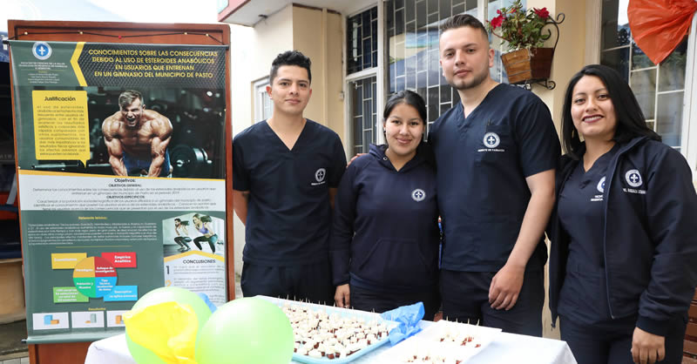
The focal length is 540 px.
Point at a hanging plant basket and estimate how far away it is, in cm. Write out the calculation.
Pixel: (528, 64)
Opposite edges: (505, 68), (551, 60)
Span in pixels = sqrt((551 - 505)^2 + (68 - 60)^2) = 47 px
Physical span ≈ 23.8 cm
Distance = focal length * physical span / span in pixels = 540 * 23.8 / 47 = 273.4 cm
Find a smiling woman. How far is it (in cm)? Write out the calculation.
Pixel: (389, 219)
Opposite edges: (378, 310), (404, 91)
Span in pixels = sqrt((404 - 378)^2 + (310 - 91)^2) = 221 px
Physical span ≈ 81.8 cm
Distance = focal length * physical span / span in pixels = 540 * 81.8 / 221 = 199.9 cm
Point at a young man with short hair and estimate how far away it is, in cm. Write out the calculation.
Pixel: (491, 187)
Opposite edges: (473, 17), (507, 331)
Span in pixels = sqrt((507 - 473)^2 + (331 - 17)^2) = 316 px
Physical span ≈ 109.3 cm
Distance = focal length * physical span / span in pixels = 540 * 109.3 / 316 = 186.8 cm
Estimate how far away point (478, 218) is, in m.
1.857
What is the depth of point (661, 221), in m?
1.555
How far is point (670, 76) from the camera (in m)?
2.570
